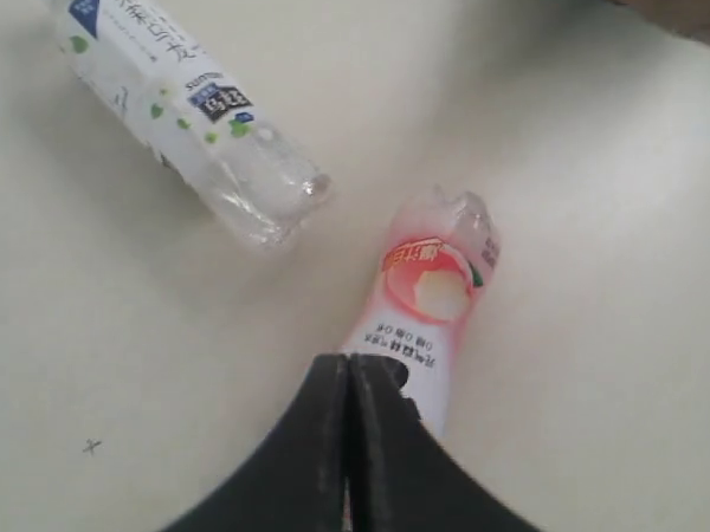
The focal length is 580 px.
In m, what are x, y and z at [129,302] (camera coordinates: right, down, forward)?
(-0.128, 0.020, 0.332)

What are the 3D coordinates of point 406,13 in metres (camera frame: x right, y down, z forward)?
(0.038, -0.186, 0.425)

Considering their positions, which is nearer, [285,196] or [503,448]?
[285,196]

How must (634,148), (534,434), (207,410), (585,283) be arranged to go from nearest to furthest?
(207,410) < (534,434) < (585,283) < (634,148)

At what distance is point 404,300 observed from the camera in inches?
12.07

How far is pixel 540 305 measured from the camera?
38.6 cm

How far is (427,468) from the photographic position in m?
0.078

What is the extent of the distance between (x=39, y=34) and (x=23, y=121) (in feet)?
0.198

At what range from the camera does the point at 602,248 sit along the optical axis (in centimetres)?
40.8

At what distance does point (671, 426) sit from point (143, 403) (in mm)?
324

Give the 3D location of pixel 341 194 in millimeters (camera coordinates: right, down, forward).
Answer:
(-9, -47, 377)

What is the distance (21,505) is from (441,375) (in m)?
0.219

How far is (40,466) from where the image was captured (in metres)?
0.302

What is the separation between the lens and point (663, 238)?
421 mm

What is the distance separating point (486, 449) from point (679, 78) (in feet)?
1.091

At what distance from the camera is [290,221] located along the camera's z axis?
309 millimetres

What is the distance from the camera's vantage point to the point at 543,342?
380 millimetres

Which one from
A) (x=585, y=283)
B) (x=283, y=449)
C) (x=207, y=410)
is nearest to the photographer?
(x=283, y=449)

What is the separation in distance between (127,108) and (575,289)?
301 millimetres

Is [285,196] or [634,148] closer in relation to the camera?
[285,196]

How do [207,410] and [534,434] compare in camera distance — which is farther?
[534,434]

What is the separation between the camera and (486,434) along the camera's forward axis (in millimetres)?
356

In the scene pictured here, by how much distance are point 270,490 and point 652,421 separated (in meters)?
0.375
